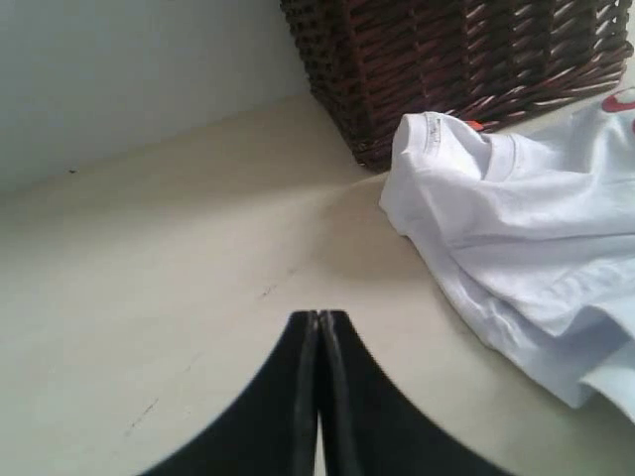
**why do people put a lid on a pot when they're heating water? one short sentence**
it keeps the heat in so the water boils faster.

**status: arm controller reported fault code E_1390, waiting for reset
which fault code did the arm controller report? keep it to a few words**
fault code E_1390

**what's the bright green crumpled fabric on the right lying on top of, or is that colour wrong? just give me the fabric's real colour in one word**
white

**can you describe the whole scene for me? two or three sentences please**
a pale, light-coloured surface fills most of the view, with a dark brown woven basket at the top. a crumpled white cloth lies on the right in front of the basket, with a bit of red showing at the edge. the dark tips of the gripper poke in from the bottom.

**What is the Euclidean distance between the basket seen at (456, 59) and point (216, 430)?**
About 40.3 centimeters.

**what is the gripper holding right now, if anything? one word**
nothing

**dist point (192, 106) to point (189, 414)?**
About 43.3 centimeters.

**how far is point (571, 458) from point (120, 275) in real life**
About 37.4 centimeters.

